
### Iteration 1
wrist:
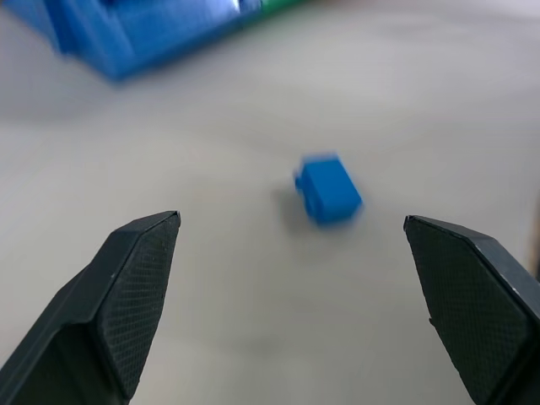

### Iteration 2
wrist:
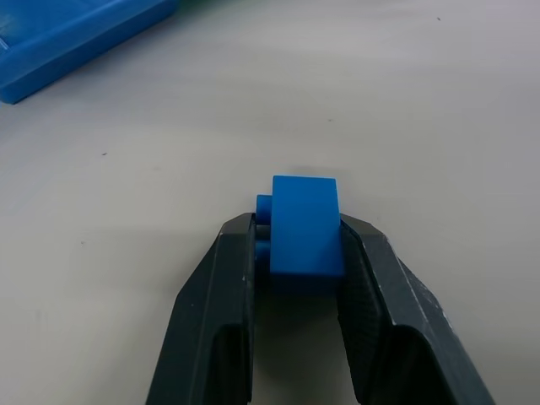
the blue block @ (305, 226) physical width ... 17 mm
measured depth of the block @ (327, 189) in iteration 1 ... 155 mm
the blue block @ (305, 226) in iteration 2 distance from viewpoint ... 83 mm
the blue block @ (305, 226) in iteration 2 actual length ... 31 mm
